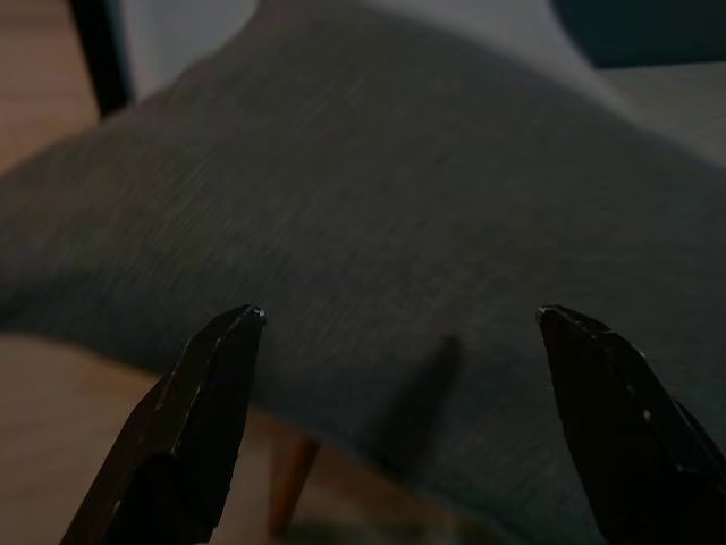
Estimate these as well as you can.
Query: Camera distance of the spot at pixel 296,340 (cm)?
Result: 13.7cm.
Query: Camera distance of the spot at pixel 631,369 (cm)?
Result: 8.0cm.
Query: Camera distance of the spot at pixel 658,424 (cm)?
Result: 7.1cm.
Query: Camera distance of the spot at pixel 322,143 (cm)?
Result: 16.7cm.
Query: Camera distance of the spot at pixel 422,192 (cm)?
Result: 16.6cm.
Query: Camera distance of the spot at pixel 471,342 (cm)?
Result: 15.0cm.
